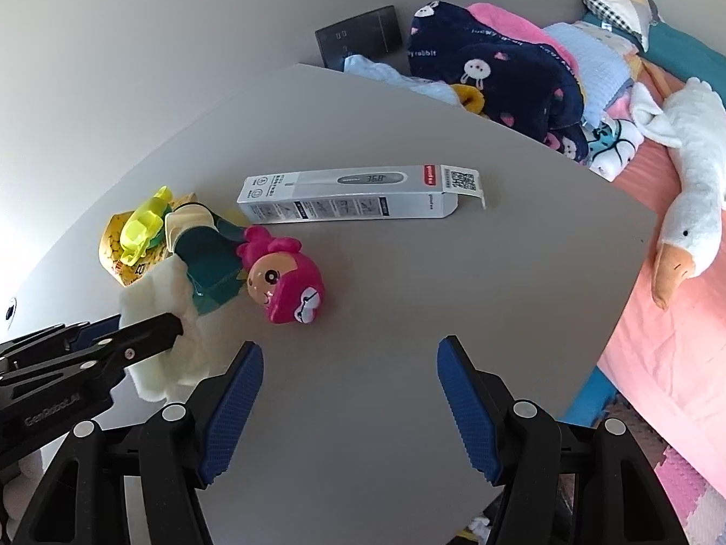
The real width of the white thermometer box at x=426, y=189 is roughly 33 mm.
